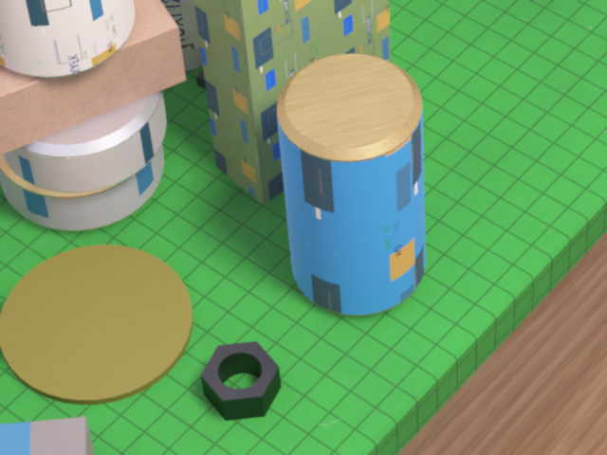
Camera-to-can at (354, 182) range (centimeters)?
95.2 cm.

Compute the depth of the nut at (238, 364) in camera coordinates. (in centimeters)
101.0 cm.

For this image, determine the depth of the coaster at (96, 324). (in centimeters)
103.4 cm.

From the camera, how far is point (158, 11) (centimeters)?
102.1 cm.

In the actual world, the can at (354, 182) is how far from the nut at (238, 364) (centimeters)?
11.6 cm.

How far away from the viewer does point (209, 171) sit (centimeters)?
109.9 cm.

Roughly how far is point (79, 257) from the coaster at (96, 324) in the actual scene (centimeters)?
4.4 cm.

